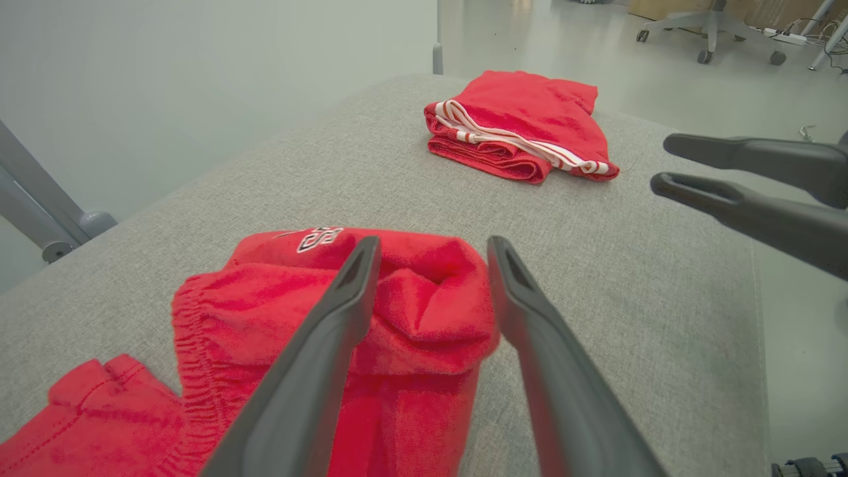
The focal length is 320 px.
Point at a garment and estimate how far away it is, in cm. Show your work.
Position in the image: (513, 128)
Edges: (427, 125), (600, 129)
Apparent size = √((600 − 427)² + (129 − 125)²) = 173 px
Physical size ≈ 17.9 cm
Depth = focal length × physical size ÷ apparent size = 320 × 17.9 ÷ 173 = 33.1 cm
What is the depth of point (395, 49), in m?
0.856
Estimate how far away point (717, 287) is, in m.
0.228
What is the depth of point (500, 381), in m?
0.171
